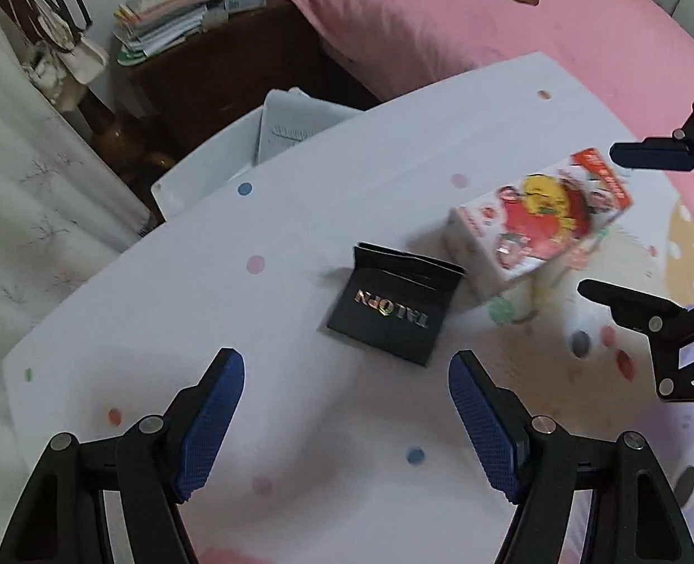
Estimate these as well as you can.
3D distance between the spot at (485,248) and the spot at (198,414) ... 0.162 m
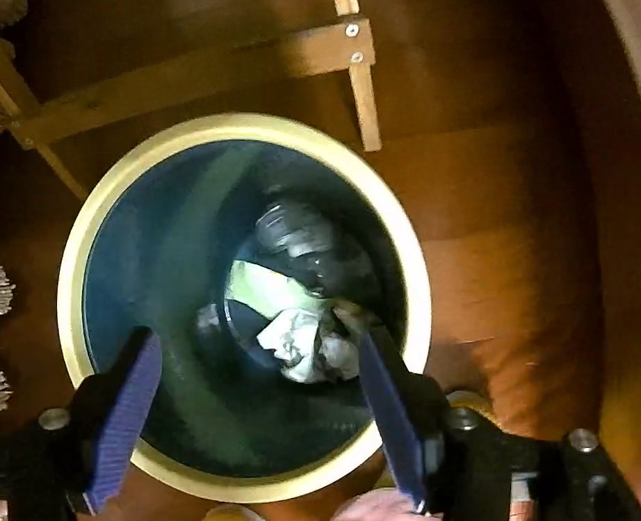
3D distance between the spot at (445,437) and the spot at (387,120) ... 0.440 m
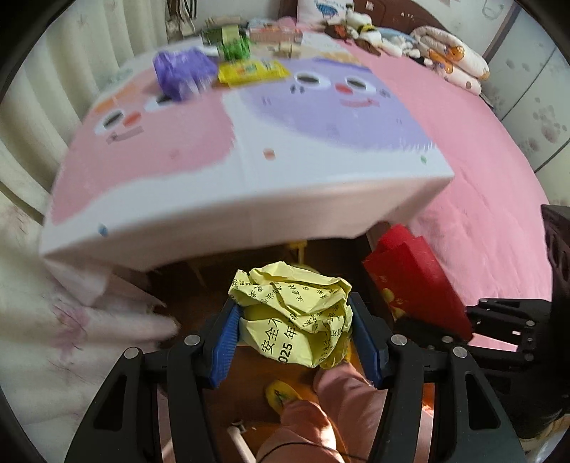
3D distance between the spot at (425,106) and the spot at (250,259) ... 0.965 m
